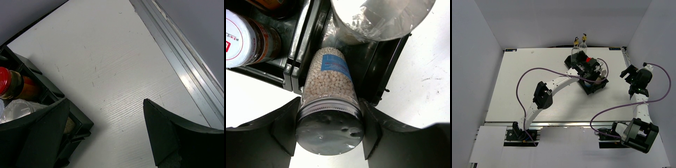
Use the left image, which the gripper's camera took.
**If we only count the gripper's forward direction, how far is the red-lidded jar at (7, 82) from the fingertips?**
3.5 inches

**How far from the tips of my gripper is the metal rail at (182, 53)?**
10.4 inches

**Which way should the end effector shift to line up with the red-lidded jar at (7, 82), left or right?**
left

